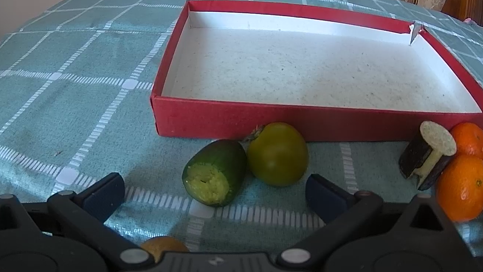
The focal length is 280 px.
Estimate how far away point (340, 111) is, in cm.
15.5
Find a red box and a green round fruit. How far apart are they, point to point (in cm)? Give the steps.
Red box: pixel (356, 80), depth ≈ 24.0 cm
Green round fruit: pixel (279, 153), depth ≈ 14.0 cm
Difference in the image plane ≈ 11.5 cm
Depth difference = 24.0 - 14.0 = 10.0 cm
Total distance = √(difference in the image plane² + depth difference²) = √(11.5² + 10.0²) = 15.2 cm
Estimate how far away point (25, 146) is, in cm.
17.1
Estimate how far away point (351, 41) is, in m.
0.30
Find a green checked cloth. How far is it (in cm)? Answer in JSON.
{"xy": [53, 112], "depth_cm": 20.4}
